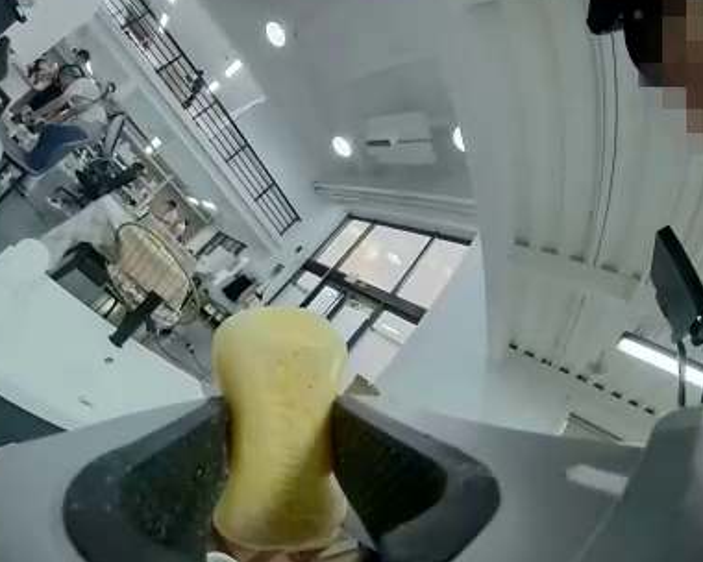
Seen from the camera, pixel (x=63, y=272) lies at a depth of 0.9 m.
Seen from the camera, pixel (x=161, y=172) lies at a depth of 4.5 m.
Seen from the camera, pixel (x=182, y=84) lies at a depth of 4.2 m.
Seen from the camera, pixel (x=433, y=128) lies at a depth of 4.8 m.
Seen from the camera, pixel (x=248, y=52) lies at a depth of 4.8 m.
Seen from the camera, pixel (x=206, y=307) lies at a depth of 4.7 m.
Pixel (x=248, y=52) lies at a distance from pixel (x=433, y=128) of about 4.3 m.
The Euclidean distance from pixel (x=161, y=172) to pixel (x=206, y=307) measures 3.0 m.
